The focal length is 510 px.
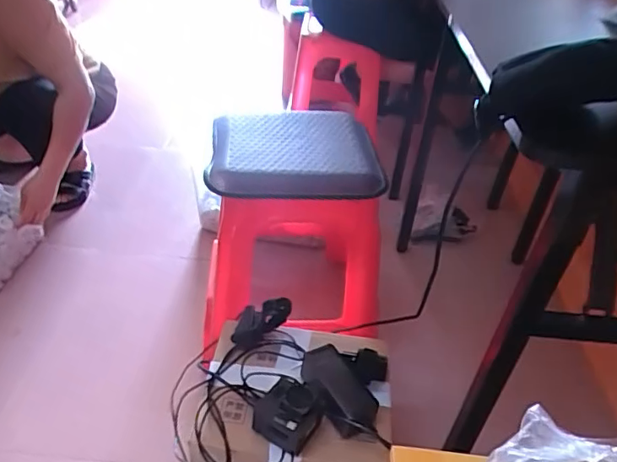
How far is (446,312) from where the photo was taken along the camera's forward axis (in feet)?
4.73

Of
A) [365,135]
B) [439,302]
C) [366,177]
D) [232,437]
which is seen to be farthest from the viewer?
[439,302]

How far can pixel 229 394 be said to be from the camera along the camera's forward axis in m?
0.76

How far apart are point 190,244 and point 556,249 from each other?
1.16 m

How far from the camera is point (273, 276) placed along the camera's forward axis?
1.58 meters

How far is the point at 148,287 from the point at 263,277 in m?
0.35

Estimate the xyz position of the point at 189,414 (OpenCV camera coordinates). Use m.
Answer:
(-0.174, 0.268, 0.750)

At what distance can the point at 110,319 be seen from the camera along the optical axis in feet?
4.90

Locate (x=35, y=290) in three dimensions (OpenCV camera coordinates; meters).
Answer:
(-0.779, 0.170, 1.469)

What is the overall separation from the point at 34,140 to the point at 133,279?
1.576 feet

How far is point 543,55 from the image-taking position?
51.6 centimetres

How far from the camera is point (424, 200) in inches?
62.31

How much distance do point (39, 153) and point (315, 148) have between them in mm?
864

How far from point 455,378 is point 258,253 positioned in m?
0.69

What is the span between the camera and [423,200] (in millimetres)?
1583

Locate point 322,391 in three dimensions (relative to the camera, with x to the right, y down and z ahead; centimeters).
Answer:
(2.0, 23.8, 76.0)

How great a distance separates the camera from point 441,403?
1.53 meters

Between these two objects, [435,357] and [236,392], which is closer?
[236,392]

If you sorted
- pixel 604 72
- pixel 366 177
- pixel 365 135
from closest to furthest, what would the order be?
pixel 604 72
pixel 366 177
pixel 365 135

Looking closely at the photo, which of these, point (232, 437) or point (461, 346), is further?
point (461, 346)

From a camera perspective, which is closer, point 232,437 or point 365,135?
point 232,437

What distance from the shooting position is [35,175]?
143.1 cm

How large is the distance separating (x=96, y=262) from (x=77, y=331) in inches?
9.03
